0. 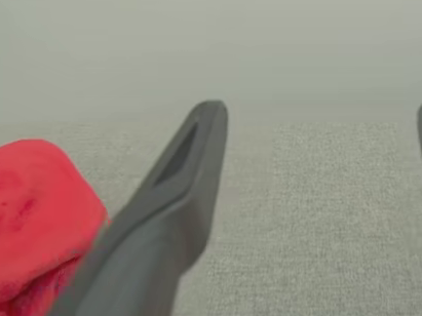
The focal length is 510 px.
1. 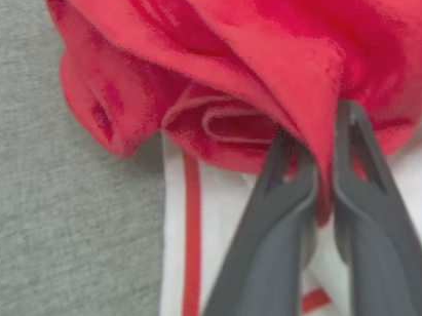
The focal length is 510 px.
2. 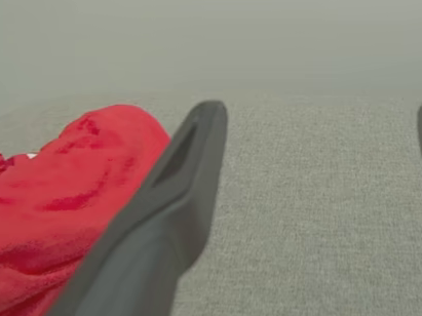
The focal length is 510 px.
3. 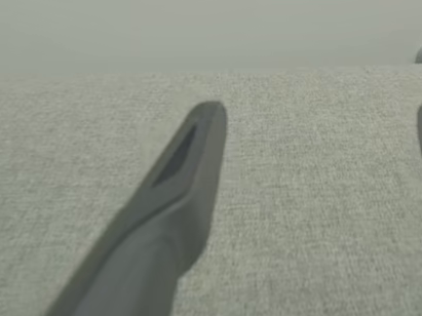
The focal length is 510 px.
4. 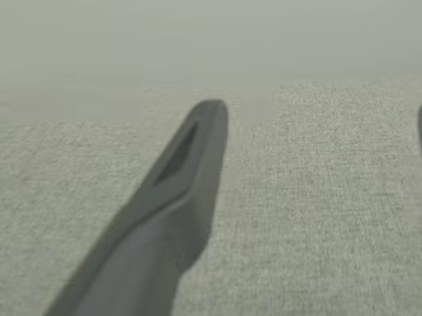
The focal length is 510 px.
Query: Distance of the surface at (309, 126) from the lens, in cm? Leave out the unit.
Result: 24.5
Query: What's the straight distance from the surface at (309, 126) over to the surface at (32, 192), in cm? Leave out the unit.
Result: 12.2
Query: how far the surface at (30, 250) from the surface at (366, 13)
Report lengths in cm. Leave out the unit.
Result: 44.5
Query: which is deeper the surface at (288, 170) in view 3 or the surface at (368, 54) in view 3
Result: surface at (368, 54) in view 3
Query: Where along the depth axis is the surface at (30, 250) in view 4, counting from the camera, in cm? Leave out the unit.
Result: 20.1
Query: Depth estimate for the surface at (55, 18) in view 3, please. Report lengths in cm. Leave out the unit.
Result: 57.9
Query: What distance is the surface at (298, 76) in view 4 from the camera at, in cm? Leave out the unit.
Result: 59.1
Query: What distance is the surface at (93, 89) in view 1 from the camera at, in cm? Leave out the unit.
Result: 13.0
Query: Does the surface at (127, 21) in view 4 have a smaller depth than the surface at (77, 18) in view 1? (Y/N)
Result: N.
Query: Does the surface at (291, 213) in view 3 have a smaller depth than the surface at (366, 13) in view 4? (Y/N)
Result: Y.
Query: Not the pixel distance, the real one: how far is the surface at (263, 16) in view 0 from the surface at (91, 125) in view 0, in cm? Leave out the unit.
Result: 30.4
